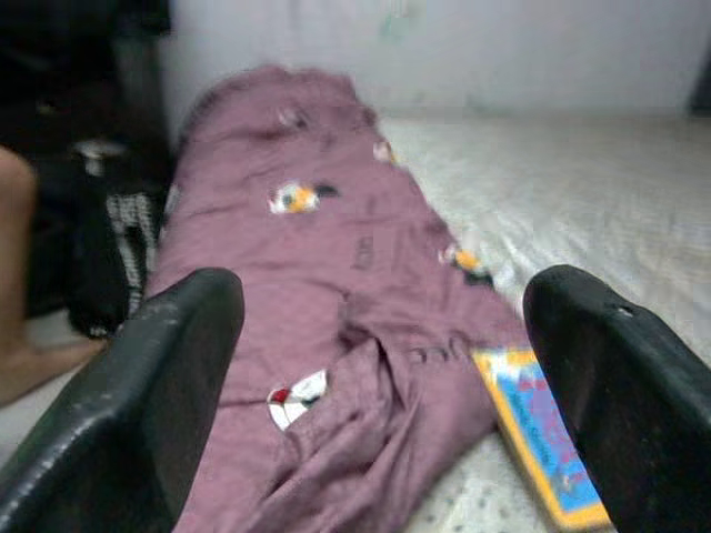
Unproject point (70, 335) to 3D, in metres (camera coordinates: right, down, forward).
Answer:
(-0.680, 0.164, 1.055)

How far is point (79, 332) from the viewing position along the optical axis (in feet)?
3.499

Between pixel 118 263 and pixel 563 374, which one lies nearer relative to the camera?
pixel 563 374

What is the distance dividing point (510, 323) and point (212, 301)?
0.479 m

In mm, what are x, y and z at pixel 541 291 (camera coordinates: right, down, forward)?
(38, 5, 93)

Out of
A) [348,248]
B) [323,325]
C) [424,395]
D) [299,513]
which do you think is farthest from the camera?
[348,248]

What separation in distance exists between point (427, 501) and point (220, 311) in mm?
328

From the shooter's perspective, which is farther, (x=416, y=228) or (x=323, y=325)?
(x=416, y=228)

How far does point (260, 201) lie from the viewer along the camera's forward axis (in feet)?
2.661

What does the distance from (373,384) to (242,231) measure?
434 millimetres

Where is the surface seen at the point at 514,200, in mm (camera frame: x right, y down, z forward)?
(309, -132, 902)

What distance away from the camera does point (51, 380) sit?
92.6 cm

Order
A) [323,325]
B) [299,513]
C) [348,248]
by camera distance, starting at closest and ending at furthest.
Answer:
[299,513], [323,325], [348,248]

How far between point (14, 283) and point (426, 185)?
2.593 feet

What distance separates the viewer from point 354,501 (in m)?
0.286

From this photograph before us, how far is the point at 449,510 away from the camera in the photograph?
348 mm

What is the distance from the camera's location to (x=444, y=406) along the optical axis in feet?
1.196

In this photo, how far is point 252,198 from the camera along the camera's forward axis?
0.818m

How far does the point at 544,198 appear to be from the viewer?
918 millimetres

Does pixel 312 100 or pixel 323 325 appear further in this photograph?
pixel 312 100

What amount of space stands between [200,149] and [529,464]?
36.03 inches

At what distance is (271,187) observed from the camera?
86.1 centimetres

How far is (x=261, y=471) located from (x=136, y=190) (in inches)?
36.11
